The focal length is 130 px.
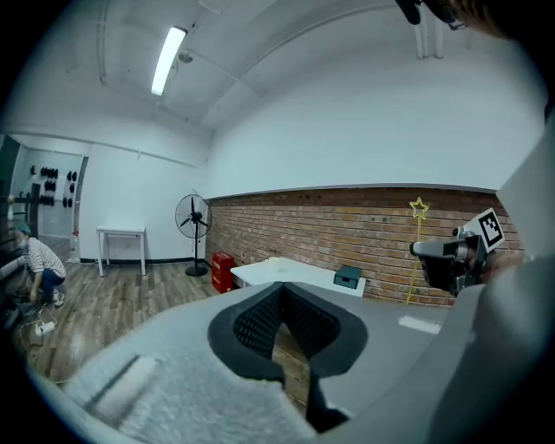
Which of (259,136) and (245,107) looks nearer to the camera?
(259,136)

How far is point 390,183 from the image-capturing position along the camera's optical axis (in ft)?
2.260

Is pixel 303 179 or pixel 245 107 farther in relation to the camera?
pixel 245 107

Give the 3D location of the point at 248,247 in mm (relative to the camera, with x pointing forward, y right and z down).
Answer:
(1684, -405, 362)

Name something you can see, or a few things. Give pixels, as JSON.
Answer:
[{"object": "star stick", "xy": [421, 208]}]

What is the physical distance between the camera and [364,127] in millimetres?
780

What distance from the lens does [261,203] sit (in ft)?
5.242

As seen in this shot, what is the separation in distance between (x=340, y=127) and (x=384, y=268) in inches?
45.35

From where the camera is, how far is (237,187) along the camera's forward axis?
5.632 feet

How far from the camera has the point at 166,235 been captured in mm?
2141

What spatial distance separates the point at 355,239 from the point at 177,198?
3044mm

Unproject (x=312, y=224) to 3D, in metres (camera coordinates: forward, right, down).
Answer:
(1.153, 0.300, 0.035)

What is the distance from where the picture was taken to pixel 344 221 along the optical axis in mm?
978

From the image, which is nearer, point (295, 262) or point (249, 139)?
point (295, 262)

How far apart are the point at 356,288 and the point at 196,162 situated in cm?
338.5

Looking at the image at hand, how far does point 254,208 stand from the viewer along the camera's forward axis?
1.669 metres

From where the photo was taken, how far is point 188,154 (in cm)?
232.0

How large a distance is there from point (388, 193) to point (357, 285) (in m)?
0.682
